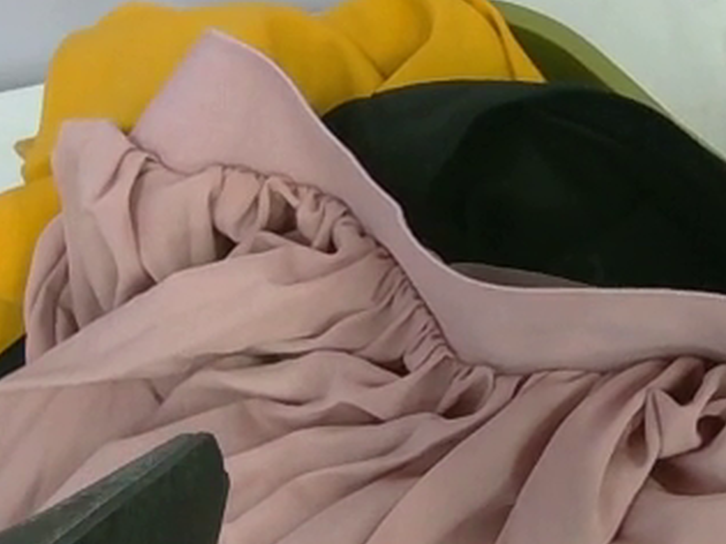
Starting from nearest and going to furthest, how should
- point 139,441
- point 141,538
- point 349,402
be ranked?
point 141,538
point 349,402
point 139,441

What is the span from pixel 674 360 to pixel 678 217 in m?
0.056

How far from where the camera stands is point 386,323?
269 mm

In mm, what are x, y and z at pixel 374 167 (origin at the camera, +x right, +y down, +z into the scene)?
(4, -28, 272)

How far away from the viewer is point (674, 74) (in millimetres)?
516

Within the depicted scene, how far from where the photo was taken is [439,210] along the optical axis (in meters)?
0.269

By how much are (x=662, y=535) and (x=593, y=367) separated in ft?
0.142

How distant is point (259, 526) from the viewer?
10.01 inches

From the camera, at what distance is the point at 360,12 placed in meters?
0.354

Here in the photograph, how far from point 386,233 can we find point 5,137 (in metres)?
0.372

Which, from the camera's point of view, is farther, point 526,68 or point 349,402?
point 526,68

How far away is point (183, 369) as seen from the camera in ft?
0.946

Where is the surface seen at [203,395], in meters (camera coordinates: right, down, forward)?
(-0.044, 0.035, 0.293)

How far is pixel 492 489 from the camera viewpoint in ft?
0.772

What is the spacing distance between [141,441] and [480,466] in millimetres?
102

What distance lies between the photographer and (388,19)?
13.76 inches

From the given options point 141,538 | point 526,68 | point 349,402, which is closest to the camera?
point 141,538

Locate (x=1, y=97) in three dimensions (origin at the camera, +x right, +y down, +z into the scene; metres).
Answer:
(-0.193, -0.094, 0.582)

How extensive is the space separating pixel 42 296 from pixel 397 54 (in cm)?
13.8

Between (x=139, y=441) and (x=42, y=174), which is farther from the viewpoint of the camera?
(x=42, y=174)

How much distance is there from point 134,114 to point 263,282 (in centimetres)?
8.9

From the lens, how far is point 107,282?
0.298 m

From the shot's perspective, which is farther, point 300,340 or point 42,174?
point 42,174
